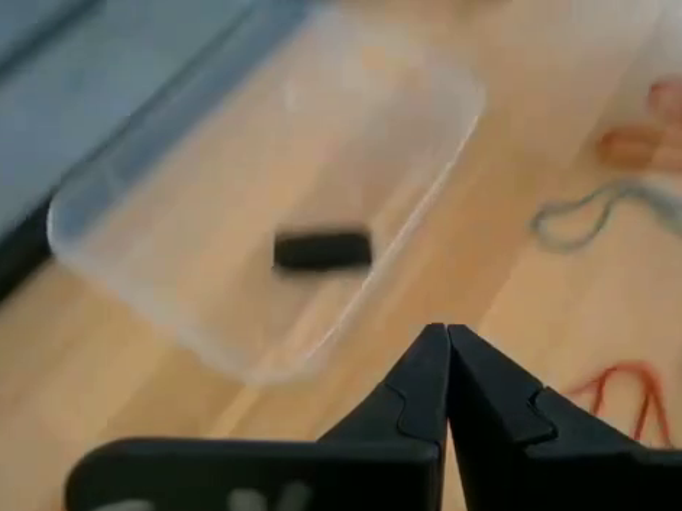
Q1. wondering how long the small black block is
Give it in meters. Just the number.
A1. 0.060

Q2. the small black block how wide
Give it in meters. Just the number.
A2. 0.027

Q3. Compute the depth of the small black block in camera coordinates. Give it in meters. Just the number.
A3. 0.281

